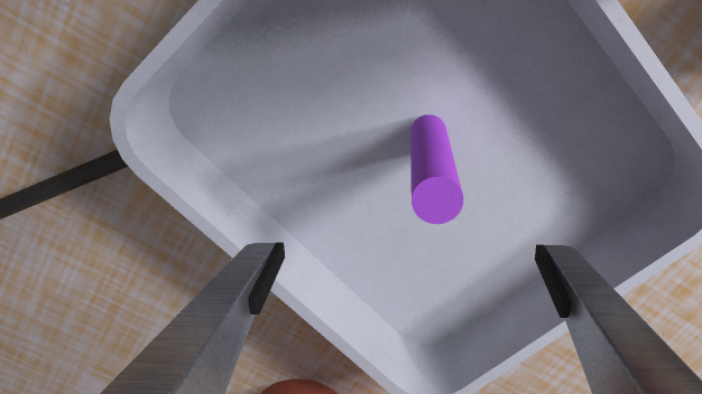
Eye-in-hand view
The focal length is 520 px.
How much reach is still needed along the approach axis to get level with the tray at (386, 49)?
Approx. 11.7cm.

How much should the hand move in the plane perpendicular to the gripper's axis to point right at the cylinder?
Roughly 0.7cm to the right and 0.4cm up.

Determine the displacement, expressed in the gripper frame, that brings the fingertips to the spot at (640, 20).
Roughly 9.8cm to the right, 4.5cm up and 12.1cm forward.

gripper cam: up or down to line up with the tray?
I'd say up.

whats the distance to the pencil from the gripper fingers
I estimate 19.9cm.

What is the separation between the fingertips and the spot at (58, 346)?
It measures 26.3cm.

sideways offset the tray vs gripper
My estimate is 1.1cm to the left.

